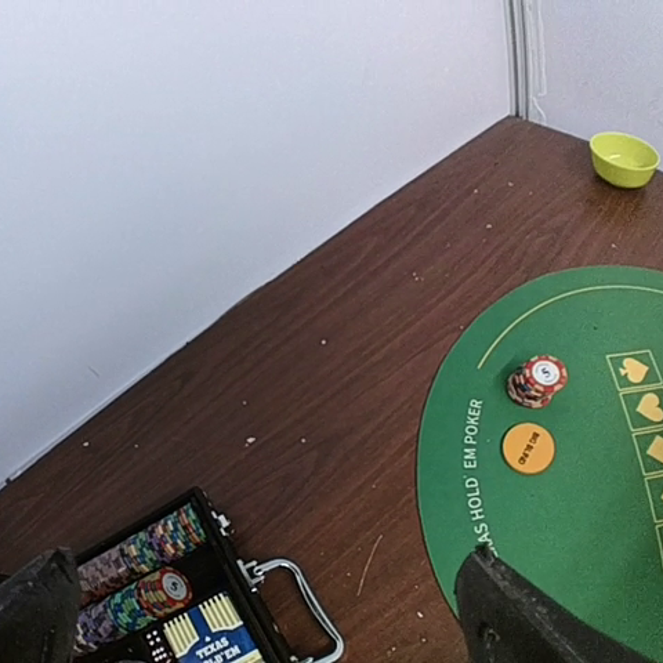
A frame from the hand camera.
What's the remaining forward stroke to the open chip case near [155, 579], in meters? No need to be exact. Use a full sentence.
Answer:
For the fingertips to be even with the open chip case near [155, 579], the arm must advance 0.17 m.
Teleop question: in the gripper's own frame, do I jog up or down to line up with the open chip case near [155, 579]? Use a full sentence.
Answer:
To aim directly at the open chip case near [155, 579], the end effector must shift, in its own frame, down.
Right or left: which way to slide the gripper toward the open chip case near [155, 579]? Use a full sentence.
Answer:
To reach the open chip case near [155, 579], the hand has to go left.
